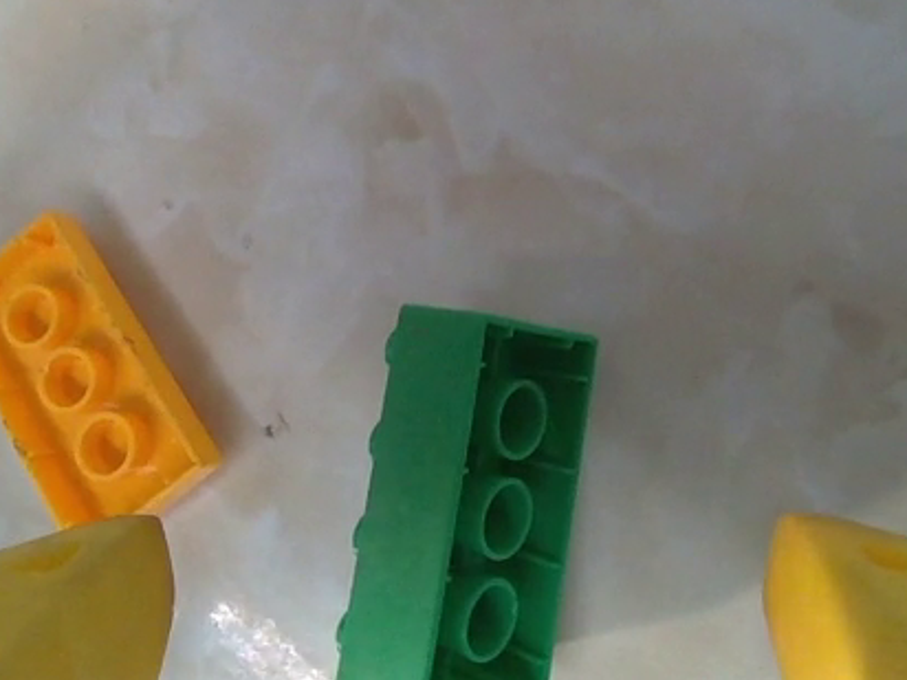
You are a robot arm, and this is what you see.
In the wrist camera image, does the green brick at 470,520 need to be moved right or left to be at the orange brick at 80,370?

left

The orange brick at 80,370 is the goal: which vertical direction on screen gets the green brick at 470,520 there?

up

